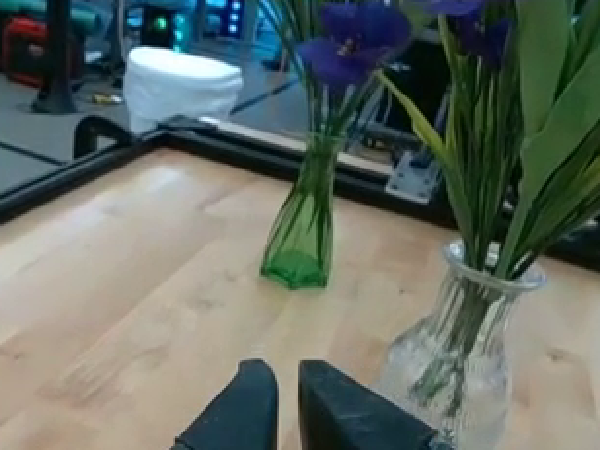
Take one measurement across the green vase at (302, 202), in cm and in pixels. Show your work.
True size ≈ 12.8 cm
Edge pixels: (293, 289), (309, 136)
Size in pixels = sqrt((309 - 293)^2 + (289 - 136)^2) = 154 px
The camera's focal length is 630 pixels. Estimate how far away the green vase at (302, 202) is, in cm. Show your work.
Depth = focal length * true size / size in pixels = 630 * 12.8 / 154 = 52.4 cm
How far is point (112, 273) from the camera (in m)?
0.507
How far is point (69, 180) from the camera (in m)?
0.637
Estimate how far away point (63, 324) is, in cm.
43.7
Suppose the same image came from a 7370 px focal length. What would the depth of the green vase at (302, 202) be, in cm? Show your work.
Depth = focal length * true size / size in pixels = 7370 * 12.8 / 154 = 612.6 cm
